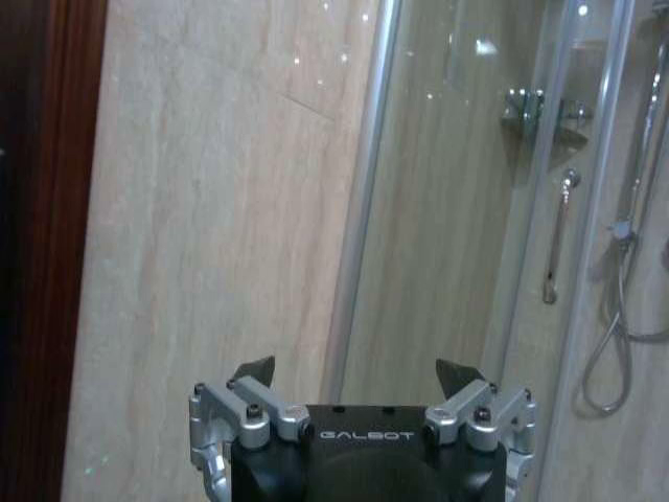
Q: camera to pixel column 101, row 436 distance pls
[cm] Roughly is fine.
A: 57
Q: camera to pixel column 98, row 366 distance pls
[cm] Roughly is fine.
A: 55
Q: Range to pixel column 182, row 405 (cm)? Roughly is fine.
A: 65
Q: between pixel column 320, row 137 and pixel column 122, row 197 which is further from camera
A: pixel column 320, row 137
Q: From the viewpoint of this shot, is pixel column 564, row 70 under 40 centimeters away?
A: no
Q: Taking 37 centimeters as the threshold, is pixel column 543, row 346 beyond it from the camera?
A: yes
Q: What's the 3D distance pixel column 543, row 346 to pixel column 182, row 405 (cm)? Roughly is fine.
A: 64
